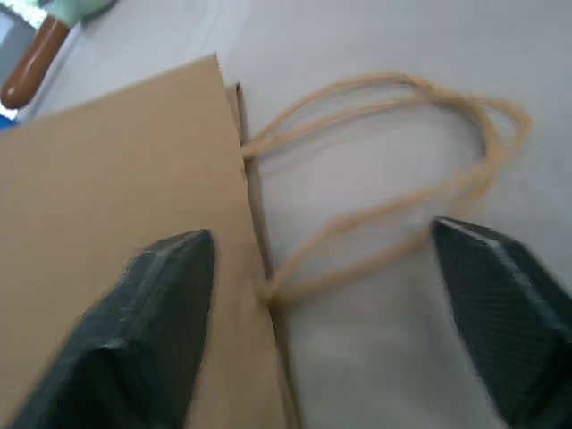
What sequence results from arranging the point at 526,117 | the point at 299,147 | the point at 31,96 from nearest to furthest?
the point at 526,117
the point at 299,147
the point at 31,96

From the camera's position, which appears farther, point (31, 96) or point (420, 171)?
point (31, 96)

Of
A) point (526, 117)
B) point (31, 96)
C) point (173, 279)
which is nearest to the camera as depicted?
point (173, 279)

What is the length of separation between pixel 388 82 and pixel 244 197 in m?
0.07

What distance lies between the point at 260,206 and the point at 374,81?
0.221ft

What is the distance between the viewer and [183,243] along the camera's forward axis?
7.9 centimetres

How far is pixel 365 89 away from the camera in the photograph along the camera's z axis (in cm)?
14.1

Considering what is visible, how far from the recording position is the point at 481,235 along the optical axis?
0.08 meters

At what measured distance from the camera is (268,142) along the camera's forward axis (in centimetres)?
15.4

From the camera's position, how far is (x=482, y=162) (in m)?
0.10

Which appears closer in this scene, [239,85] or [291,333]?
[291,333]

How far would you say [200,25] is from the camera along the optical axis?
247mm

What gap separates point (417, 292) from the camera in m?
0.10

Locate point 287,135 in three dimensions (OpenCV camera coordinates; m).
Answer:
(0.001, -0.035, 0.152)

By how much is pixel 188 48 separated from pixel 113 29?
16.0 centimetres

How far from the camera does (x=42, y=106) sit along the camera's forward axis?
1.205ft

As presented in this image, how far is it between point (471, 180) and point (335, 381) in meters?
0.07

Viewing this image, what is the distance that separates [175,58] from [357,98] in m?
0.16

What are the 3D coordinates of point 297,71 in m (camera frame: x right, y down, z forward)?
(0.005, -0.069, 0.166)

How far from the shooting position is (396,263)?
10.4 cm

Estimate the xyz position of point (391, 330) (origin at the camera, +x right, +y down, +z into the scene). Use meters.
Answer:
(0.029, 0.031, 0.096)

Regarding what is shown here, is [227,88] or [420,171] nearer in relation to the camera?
[420,171]

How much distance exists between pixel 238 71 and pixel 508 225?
0.509ft
